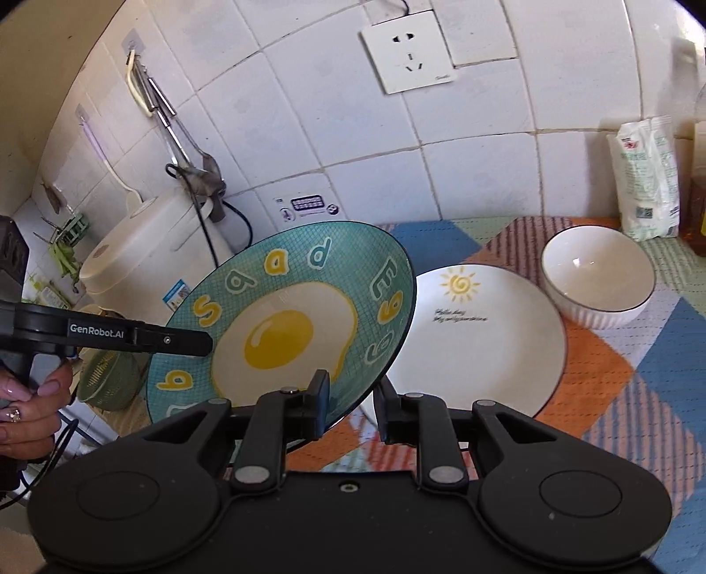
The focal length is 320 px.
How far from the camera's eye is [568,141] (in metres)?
0.293

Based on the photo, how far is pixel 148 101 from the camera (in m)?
0.389

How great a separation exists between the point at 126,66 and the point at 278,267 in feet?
1.805

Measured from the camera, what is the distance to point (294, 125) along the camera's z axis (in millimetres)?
415

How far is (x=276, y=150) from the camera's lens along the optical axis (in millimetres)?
460

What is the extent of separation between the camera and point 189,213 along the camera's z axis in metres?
0.474

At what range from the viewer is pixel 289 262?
0.795 ft

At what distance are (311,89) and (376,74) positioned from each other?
0.301ft

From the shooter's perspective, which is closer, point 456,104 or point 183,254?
point 456,104

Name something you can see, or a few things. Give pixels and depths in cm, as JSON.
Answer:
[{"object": "egg plate", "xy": [283, 318], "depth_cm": 21.6}]

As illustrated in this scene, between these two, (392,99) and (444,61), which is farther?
(392,99)

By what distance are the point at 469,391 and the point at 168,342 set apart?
0.243m

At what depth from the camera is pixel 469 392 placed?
26.9cm

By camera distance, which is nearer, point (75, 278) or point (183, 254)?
point (183, 254)

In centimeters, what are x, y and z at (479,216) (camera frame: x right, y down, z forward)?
(18.7, -12.8, 42.9)

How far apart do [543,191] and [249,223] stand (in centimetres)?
51.1

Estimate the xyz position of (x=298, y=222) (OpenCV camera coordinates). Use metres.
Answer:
(-0.088, -0.149, 0.565)

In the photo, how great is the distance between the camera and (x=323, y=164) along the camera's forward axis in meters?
0.455
